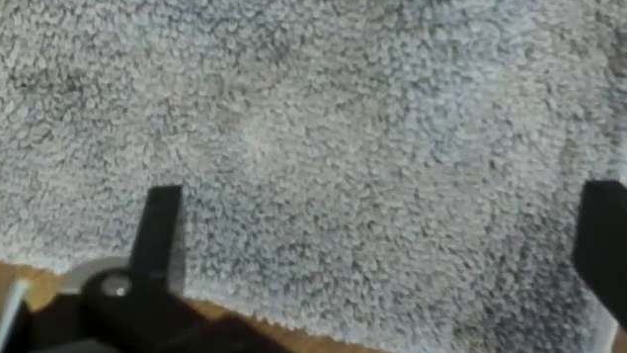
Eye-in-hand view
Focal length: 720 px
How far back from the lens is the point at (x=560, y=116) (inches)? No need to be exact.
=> 8 inches
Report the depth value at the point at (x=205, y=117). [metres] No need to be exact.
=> 0.19 metres
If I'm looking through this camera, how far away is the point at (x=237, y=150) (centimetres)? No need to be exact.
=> 20 centimetres
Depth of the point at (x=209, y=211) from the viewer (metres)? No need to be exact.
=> 0.20 metres
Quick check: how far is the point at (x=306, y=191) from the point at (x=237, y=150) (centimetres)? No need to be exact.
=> 2 centimetres
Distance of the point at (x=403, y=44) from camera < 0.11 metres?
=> no
